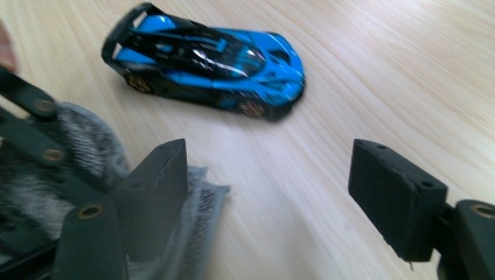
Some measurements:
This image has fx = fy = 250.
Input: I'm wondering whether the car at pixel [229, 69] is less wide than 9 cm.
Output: Yes
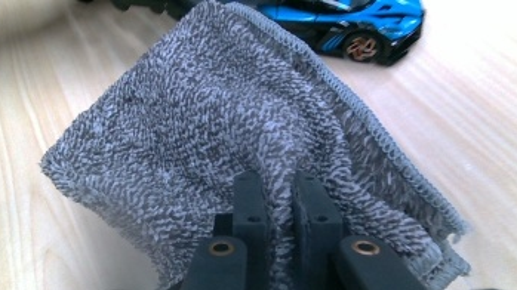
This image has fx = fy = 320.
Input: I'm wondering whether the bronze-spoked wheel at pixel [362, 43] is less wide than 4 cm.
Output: Yes
